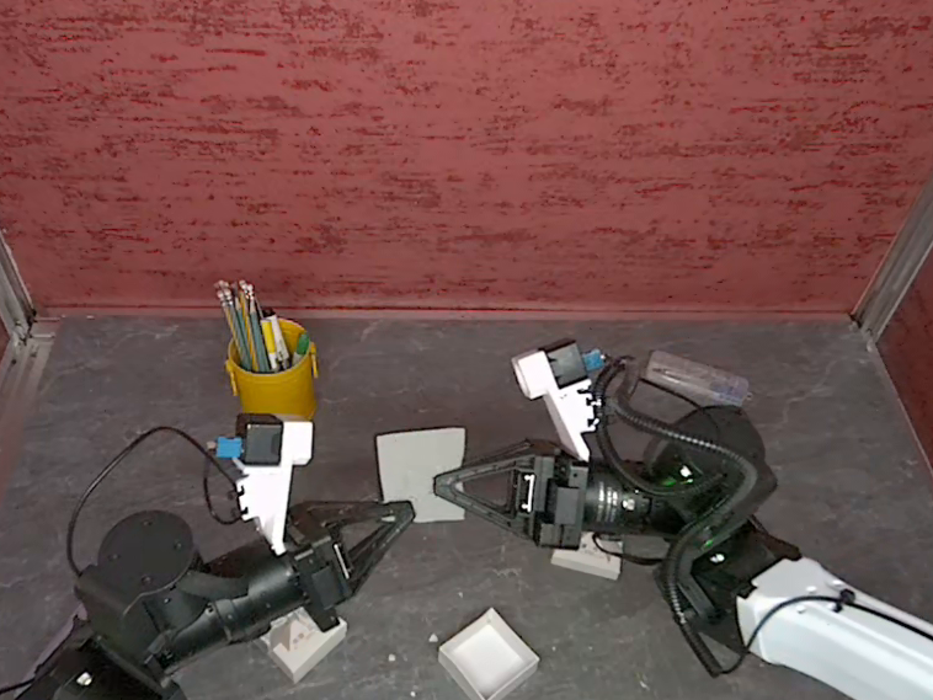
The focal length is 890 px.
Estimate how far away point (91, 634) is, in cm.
58.3
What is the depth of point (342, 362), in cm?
118.0
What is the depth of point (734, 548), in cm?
64.8
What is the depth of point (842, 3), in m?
0.921
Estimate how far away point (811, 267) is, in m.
1.210
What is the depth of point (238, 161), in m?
1.070
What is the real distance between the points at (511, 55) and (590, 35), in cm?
8.4
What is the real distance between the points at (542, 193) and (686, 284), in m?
0.265
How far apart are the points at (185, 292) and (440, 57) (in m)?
0.488
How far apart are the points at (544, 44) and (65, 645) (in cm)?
75.0
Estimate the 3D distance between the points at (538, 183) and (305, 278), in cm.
34.2
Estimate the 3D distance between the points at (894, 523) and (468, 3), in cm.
75.8
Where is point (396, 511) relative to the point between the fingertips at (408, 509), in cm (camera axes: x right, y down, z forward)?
-0.8, 0.0, -1.1
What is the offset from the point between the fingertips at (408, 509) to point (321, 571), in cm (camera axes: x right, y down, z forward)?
-5.7, 3.2, -7.3
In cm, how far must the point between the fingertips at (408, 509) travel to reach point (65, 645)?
25.0
